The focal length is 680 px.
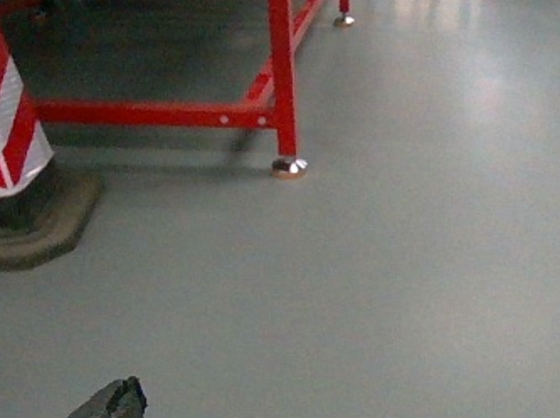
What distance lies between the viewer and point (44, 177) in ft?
4.437

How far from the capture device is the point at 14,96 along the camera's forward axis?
1.293m

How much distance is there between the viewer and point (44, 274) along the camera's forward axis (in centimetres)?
120.5

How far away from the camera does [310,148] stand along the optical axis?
1649mm

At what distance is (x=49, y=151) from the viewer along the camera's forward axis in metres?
1.395

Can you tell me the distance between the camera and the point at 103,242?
50.84 inches

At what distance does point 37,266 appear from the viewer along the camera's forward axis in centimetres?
122.9
